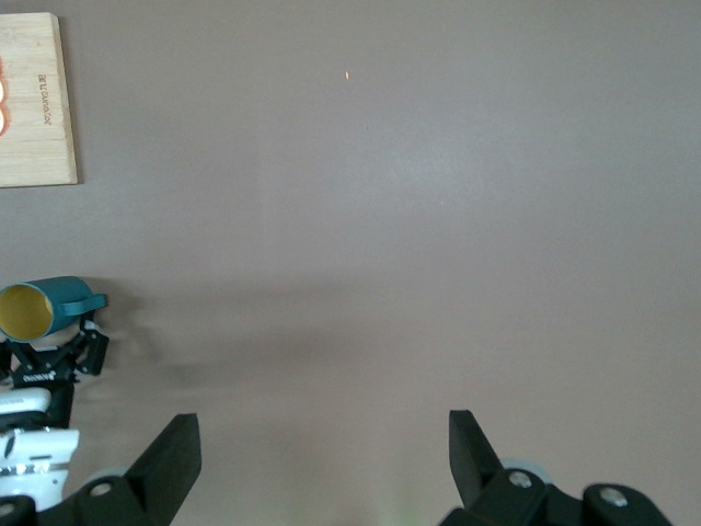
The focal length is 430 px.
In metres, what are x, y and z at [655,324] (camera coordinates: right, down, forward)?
(0.464, 0.092, 0.643)

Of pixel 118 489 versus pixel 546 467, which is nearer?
pixel 118 489

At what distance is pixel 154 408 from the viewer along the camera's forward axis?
0.677 metres

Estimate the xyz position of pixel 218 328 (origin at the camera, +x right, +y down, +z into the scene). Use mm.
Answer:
(-209, 99, 659)

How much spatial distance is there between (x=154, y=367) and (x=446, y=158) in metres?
0.554

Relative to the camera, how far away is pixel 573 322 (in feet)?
2.119

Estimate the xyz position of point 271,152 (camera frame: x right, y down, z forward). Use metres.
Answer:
(-0.121, -0.165, 0.624)

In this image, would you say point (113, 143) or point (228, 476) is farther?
point (228, 476)

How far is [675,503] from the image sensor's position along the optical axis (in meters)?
0.678

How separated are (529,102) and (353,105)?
25.4cm

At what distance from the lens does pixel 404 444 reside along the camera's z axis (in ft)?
2.216

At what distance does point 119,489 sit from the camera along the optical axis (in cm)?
10.4

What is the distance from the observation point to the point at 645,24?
590mm

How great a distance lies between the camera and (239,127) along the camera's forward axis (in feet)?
2.035

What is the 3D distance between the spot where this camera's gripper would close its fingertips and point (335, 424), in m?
0.546

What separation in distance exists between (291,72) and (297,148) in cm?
10.7

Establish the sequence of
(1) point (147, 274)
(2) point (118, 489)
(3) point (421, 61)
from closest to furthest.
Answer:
1. (2) point (118, 489)
2. (3) point (421, 61)
3. (1) point (147, 274)

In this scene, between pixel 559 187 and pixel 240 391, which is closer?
pixel 559 187

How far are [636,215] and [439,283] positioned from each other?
30.8 cm

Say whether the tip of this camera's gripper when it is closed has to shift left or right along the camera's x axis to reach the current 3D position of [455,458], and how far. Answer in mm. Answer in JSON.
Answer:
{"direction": "right", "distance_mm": 45}

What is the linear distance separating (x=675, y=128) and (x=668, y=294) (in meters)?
0.244

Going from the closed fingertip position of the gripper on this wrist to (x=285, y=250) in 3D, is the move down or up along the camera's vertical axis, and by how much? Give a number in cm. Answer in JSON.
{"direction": "up", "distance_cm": 8.1}

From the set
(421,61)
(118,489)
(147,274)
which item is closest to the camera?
(118,489)

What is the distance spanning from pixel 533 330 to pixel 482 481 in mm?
589

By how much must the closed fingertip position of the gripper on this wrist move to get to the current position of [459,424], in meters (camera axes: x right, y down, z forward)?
(0.045, -0.008, -0.027)

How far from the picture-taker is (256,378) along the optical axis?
26.27 inches

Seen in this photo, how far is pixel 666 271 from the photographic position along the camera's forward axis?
2.076 feet
